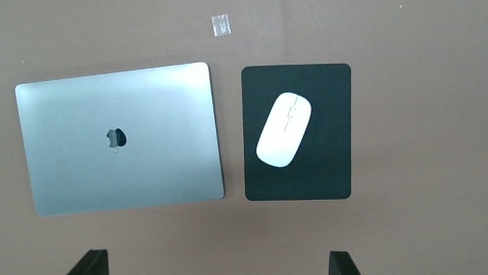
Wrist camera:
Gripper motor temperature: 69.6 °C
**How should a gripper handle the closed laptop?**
Gently, keeping it level and shut

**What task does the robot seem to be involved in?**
Arranging items on a desk

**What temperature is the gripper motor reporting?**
69.6 °C

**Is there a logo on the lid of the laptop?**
Yes, there is a dark logo on the lid.

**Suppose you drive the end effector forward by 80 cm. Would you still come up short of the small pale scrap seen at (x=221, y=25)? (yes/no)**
no

